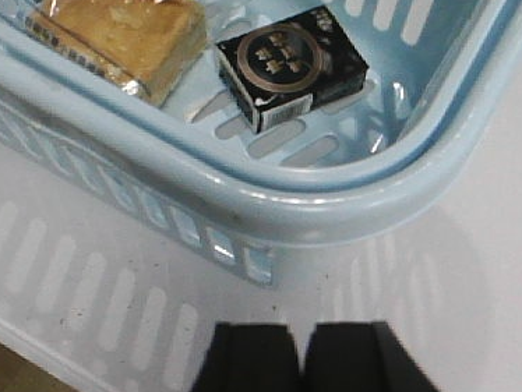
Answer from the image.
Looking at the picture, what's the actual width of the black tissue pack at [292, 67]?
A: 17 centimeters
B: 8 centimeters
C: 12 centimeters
B
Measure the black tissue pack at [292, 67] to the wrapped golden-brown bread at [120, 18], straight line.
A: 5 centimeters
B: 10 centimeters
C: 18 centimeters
B
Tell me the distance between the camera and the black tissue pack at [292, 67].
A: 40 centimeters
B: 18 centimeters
A
